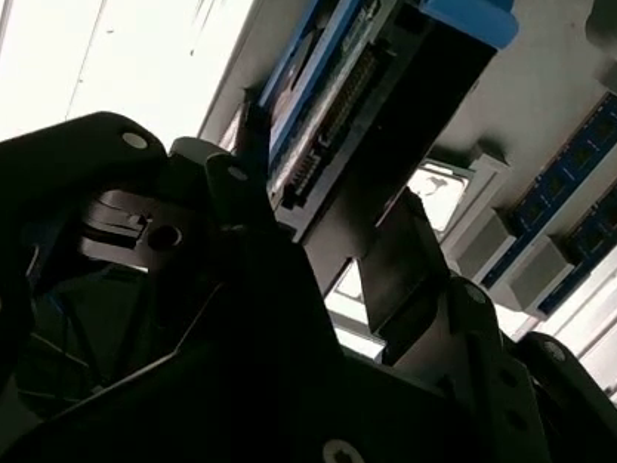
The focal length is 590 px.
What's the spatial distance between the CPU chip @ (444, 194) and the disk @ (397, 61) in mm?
178
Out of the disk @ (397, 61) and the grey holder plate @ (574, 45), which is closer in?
disk
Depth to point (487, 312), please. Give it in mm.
116
